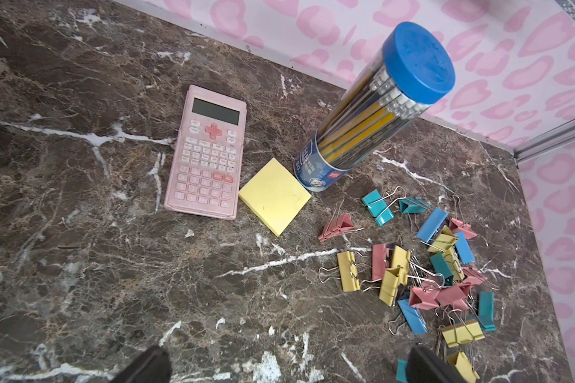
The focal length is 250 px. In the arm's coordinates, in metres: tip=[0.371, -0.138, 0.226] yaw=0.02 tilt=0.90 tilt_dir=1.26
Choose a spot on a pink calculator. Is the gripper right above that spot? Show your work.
Pink calculator: pixel (209, 156)
Going straight down, the gripper lands at: (214, 334)
Offset right in the image ≈ -0.027 m
Offset up in the image ≈ 0.193 m
Image right, in the arm's axes = (cos(yaw), sin(yaw)) = (cos(0.02), sin(0.02)) = (1.000, 0.020)
Image up, in the arm's axes = (-sin(yaw), cos(yaw)) = (-0.020, 1.000)
Move = offset right × image right + offset up × image up = -0.027 × (1.000, 0.020) + 0.193 × (-0.020, 1.000) = (-0.031, 0.192) m
New position = tip + move = (0.371, -0.138) + (-0.031, 0.192) = (0.340, 0.054) m
Length of the move = √((-0.031)² + 0.192²) = 0.194 m
Lined up (within 0.02 m)? 0.194 ≥ 0.02, so no
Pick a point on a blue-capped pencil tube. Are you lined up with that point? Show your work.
Blue-capped pencil tube: pixel (376, 109)
Going straight down, the gripper lands at: (214, 334)
Offset right in the image ≈ 0.106 m
Offset up in the image ≈ 0.183 m
Image right, in the arm's axes = (cos(yaw), sin(yaw)) = (cos(0.02), sin(0.02)) = (1.000, 0.020)
Image up, in the arm's axes = (-sin(yaw), cos(yaw)) = (-0.020, 1.000)
Move = offset right × image right + offset up × image up = 0.106 × (1.000, 0.020) + 0.183 × (-0.020, 1.000) = (0.102, 0.185) m
New position = tip + move = (0.371, -0.138) + (0.102, 0.185) = (0.473, 0.047) m
Length of the move = √(0.102² + 0.185²) = 0.211 m
Lined up (within 0.02 m)? 0.211 ≥ 0.02, so no
